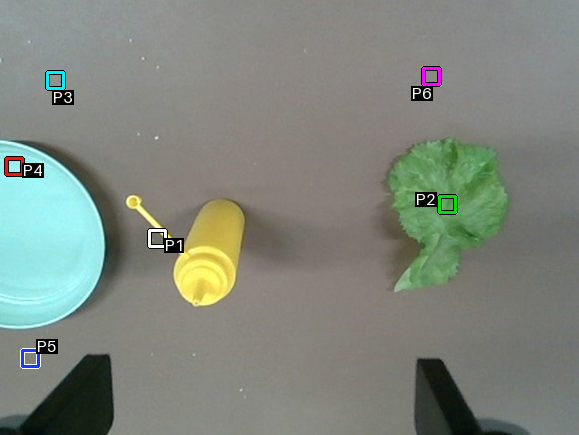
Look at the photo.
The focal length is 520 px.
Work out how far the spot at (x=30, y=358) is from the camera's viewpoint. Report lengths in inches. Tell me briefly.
The depth is 23.3 in.
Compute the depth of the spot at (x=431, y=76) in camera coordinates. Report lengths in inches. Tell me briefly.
The depth is 19.2 in.
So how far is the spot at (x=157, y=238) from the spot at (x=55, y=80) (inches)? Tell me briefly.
The distance is about 7.3 in.
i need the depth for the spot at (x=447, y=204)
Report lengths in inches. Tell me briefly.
I'd estimate 20.1 in.
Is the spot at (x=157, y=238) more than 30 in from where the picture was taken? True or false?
False.
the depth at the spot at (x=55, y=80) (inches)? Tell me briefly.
Estimated at 19.6 in.
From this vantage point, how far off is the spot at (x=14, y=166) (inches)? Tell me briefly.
About 20.4 in from the camera.
